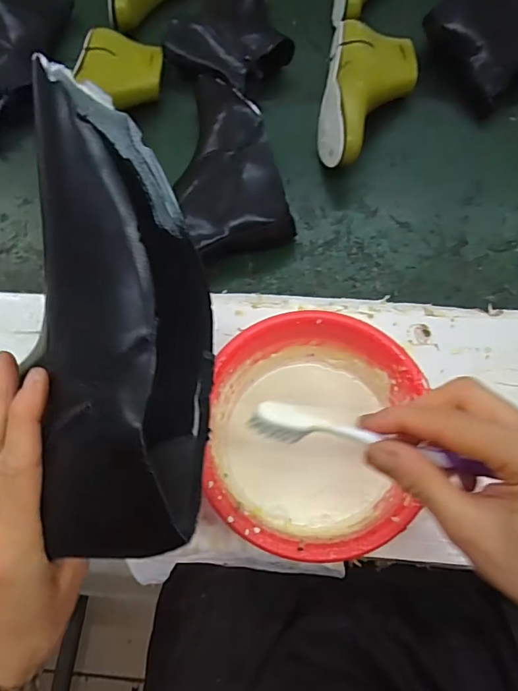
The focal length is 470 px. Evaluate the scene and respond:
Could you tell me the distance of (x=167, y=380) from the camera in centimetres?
28.2

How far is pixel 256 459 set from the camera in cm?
42.1

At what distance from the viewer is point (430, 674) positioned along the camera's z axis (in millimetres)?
395

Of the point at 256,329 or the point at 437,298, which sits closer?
the point at 256,329

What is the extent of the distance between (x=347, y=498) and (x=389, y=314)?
0.19m

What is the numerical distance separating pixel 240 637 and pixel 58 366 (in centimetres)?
33.0

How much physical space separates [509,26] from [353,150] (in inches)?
11.44

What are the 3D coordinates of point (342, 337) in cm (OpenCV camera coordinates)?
(7.2, -0.7, 40.6)

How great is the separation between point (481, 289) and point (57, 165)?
0.45m

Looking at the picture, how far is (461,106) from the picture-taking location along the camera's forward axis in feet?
2.04

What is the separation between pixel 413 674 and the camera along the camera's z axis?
1.279ft

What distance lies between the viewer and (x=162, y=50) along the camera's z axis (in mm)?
652

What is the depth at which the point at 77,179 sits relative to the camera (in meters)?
0.23

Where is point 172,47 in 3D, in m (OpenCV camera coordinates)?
(-0.116, -0.402, 0.631)

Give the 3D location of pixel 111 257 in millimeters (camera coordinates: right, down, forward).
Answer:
(-74, -44, 234)

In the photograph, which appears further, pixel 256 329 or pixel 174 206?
pixel 256 329

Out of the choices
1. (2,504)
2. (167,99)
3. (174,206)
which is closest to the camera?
(2,504)

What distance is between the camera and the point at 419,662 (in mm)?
400

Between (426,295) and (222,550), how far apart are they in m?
0.34

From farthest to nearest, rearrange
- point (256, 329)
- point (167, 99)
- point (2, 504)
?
point (167, 99)
point (256, 329)
point (2, 504)

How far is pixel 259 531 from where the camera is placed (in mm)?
343

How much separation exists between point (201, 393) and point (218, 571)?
10.33 inches

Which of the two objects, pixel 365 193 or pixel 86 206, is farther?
pixel 365 193
